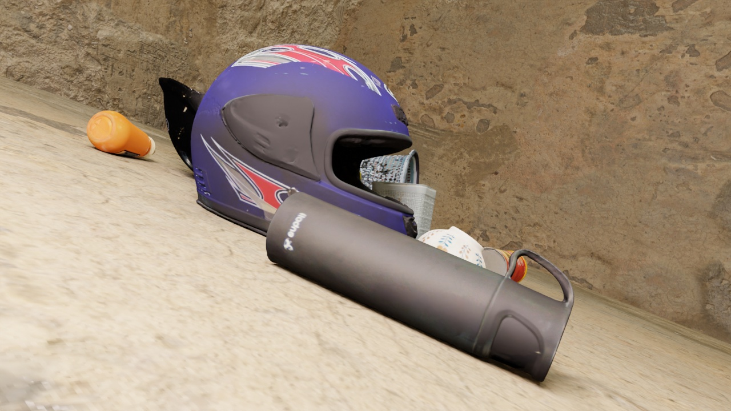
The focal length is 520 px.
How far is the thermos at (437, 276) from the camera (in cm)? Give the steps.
Opposite edges: (276, 212), (565, 328)
Real span across the line of sight ≈ 25.6 cm
Span in pixels = √((565 − 276)² + (328 − 212)²) = 311 px
Distance = focal length × real span ÷ span in pixels = 520 × 25.6 ÷ 311 = 42.8 cm
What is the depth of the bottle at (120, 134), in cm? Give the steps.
Opposite edges: (86, 126), (154, 143)
Real span across the line of sight ≈ 11.9 cm
Span in pixels = √((154 − 86)² + (143 − 126)²) = 70 px
Distance = focal length × real span ÷ span in pixels = 520 × 11.9 ÷ 70 = 88.4 cm
